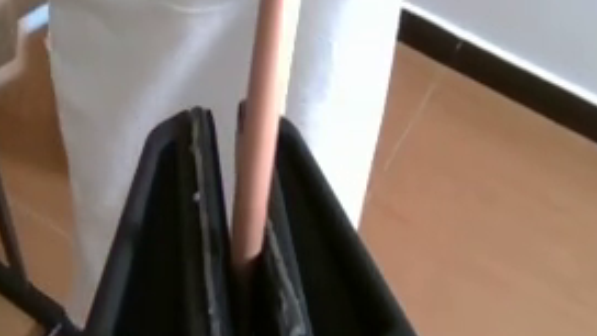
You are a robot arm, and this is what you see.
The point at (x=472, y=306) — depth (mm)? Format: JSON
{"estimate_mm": 1452}
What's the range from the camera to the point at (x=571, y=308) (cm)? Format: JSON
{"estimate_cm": 149.0}
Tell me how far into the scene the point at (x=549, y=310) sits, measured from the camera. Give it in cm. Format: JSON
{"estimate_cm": 147.8}
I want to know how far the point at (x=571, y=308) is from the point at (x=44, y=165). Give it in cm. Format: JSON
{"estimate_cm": 106.9}
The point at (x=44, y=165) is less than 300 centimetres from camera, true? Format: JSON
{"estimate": true}
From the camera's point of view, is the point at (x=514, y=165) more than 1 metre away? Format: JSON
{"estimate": true}
